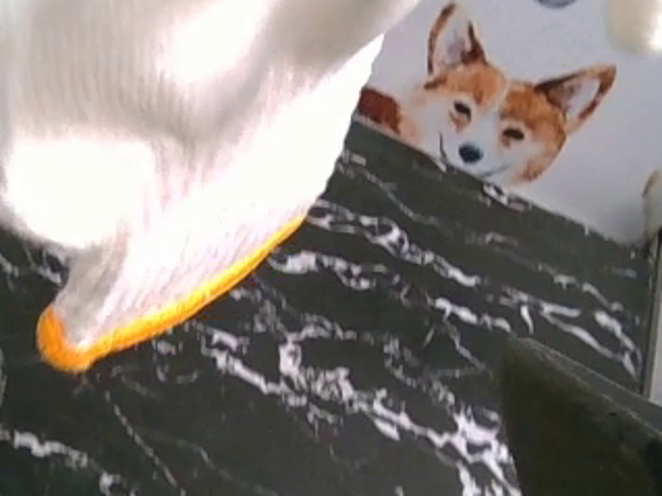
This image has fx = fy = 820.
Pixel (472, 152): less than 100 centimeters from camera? yes
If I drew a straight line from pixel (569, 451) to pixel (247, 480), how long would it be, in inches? Going straight from pixel (569, 451) to pixel (247, 480) covers 12.6 inches.
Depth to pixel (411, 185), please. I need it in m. Pixel (411, 185) lies at roughly 0.632 meters from the camera.
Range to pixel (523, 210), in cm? The range from the camera to pixel (523, 210) is 65.2 centimeters.
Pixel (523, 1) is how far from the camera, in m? Pixel (523, 1) is at a depth of 0.642 meters.
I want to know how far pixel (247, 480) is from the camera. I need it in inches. Pixel (247, 480) is at a depth of 16.5 inches.
